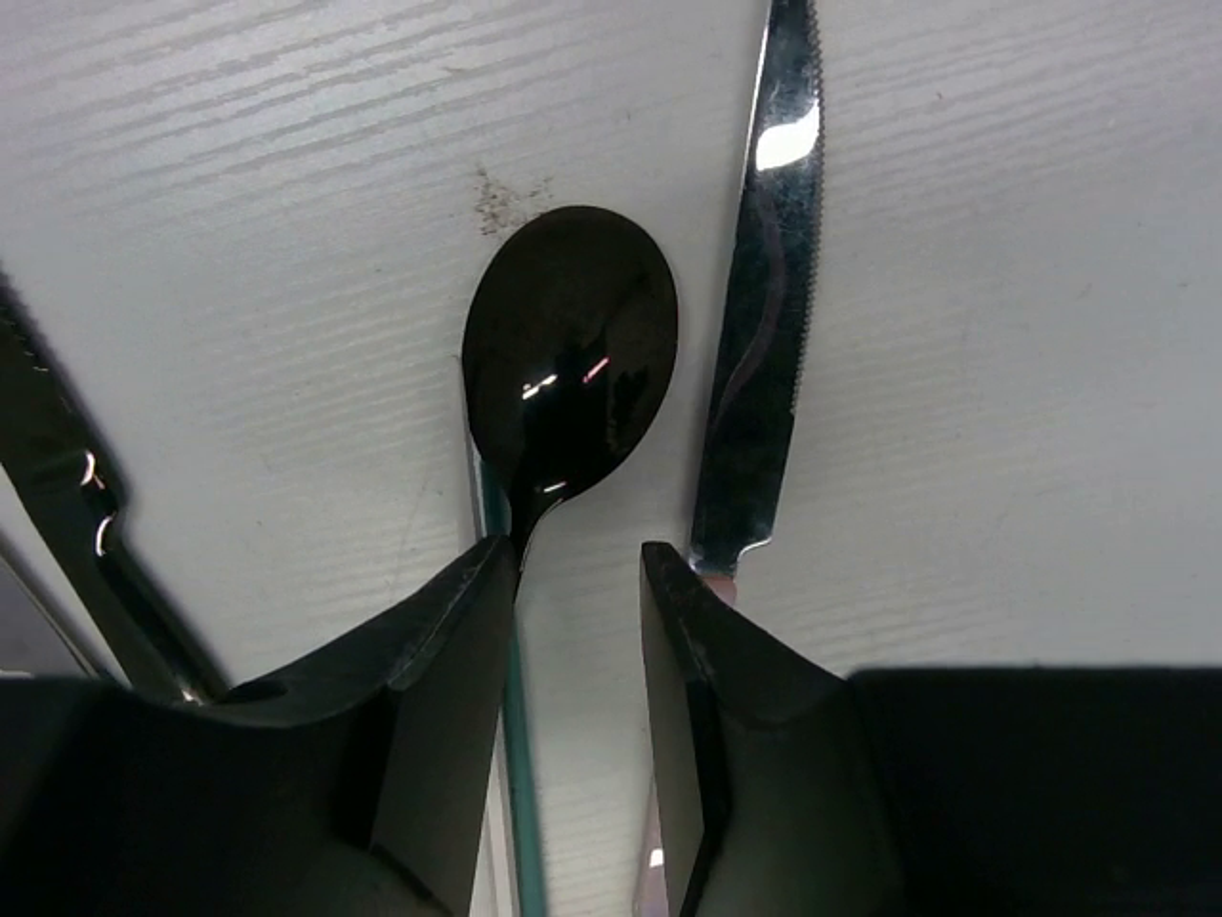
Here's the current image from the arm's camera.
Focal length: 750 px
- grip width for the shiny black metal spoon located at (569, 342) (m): 0.047
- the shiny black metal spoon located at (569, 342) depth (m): 0.128
